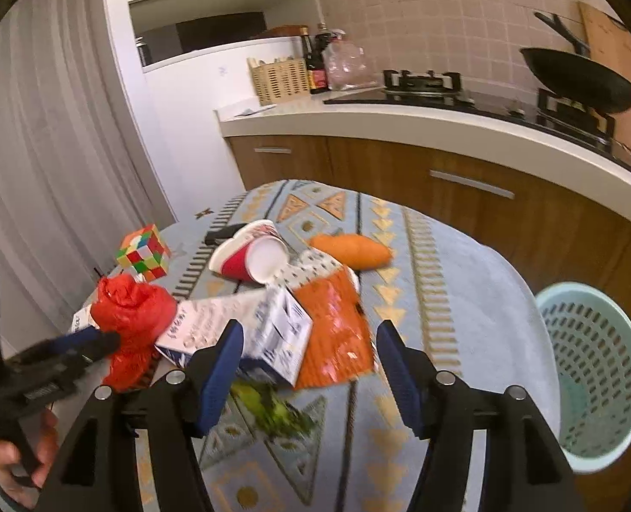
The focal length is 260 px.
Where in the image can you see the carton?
(244,321)

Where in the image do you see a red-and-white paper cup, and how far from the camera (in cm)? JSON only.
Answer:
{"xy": [252, 258], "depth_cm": 25.5}

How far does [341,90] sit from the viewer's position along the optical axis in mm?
783

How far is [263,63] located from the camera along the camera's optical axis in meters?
0.669

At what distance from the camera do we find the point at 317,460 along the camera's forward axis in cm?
14.2

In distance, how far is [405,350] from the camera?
0.092 m

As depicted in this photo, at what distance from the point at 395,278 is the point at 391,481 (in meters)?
0.185

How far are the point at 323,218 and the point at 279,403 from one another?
239 mm

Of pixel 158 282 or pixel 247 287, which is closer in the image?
pixel 247 287

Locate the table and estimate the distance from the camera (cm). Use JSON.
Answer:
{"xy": [441, 283], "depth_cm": 23.9}

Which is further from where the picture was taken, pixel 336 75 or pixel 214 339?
pixel 336 75

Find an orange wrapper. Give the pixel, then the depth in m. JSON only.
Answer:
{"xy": [334, 326], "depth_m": 0.190}

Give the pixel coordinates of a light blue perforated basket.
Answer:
(590, 369)

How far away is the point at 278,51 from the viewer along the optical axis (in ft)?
2.371

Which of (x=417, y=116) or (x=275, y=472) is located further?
(x=417, y=116)

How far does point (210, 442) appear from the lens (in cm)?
15.7

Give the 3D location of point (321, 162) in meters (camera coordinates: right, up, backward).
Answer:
(0.013, 0.207, -0.557)

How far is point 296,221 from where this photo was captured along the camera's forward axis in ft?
1.148

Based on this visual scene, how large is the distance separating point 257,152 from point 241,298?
0.600m

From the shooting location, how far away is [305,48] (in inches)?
28.52

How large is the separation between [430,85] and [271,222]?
543mm

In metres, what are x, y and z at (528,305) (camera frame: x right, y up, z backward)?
(0.211, -0.047, -0.194)
